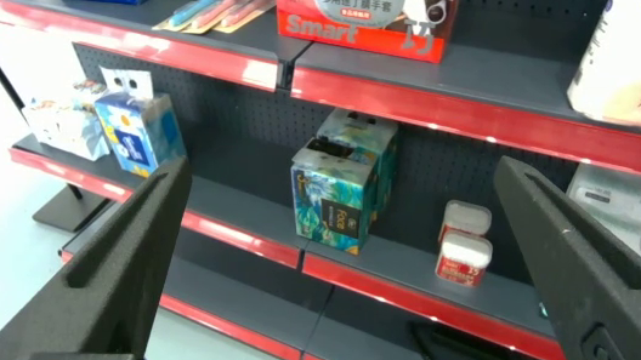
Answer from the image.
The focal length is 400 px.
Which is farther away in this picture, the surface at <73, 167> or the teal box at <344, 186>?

surface at <73, 167>

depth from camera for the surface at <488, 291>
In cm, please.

71.1

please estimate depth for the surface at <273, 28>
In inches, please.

22.9

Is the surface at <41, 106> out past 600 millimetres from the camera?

yes

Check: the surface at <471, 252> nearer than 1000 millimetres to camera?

yes

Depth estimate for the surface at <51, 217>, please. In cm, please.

129.2

